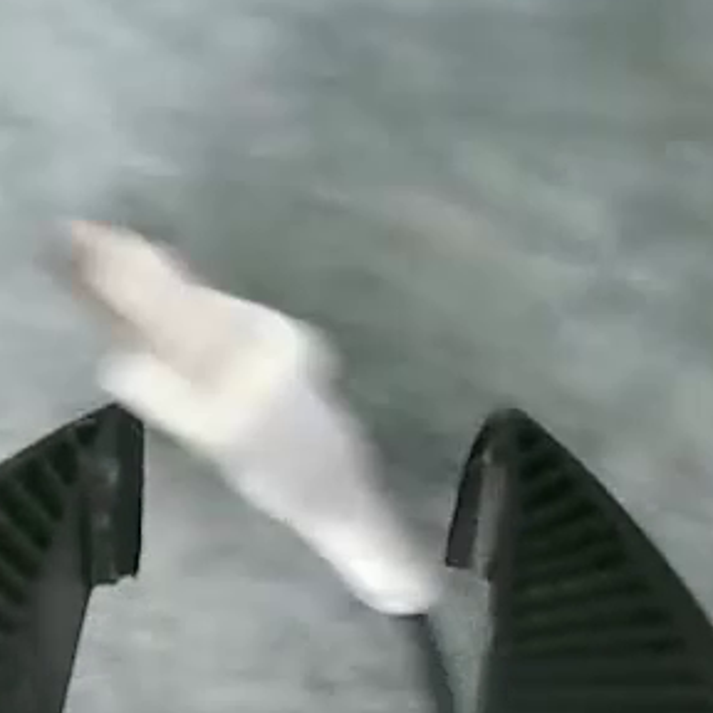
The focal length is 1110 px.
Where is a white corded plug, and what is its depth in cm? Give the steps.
Location: (216, 370)
Edge pixels: (213, 463), (318, 334)
Apparent span = √((318 - 213)² + (463 - 334)²) = 166 px
Actual span ≈ 1.7 cm
Distance = focal length · actual span / apparent span = 1110 · 1.7 / 166 = 11.4 cm
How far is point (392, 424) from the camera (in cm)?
12.3
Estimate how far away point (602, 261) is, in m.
0.11
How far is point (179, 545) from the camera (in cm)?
13.3
